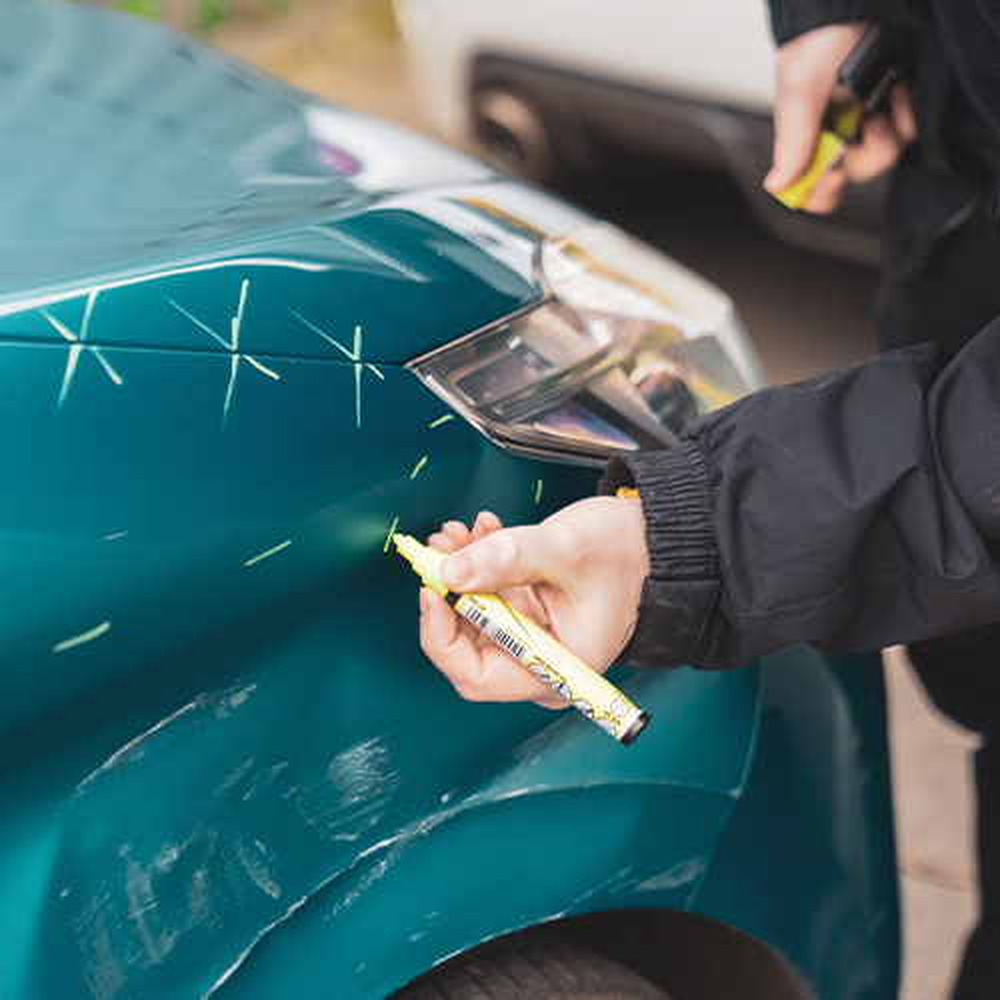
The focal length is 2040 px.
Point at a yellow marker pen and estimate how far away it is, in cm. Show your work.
Pixel: (533, 649)
Edges: (393, 537), (639, 733)
Apparent size = √((639 - 393)² + (733 - 537)²) = 315 px
Physical size ≈ 15.1 cm
Distance = focal length × physical size / apparent size = 2040 × 15.1 / 315 = 97.8 cm
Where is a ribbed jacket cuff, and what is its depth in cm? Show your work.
Pixel: (673, 553)
Edges: (669, 451), (675, 665)
Apparent size = √((675 - 669)² + (665 - 451)²) = 214 px
Physical size ≈ 10.6 cm
Distance = focal length × physical size / apparent size = 2040 × 10.6 / 214 = 101.0 cm
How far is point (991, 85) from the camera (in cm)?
109.9
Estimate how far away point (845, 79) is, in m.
1.276
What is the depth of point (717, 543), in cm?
100.4
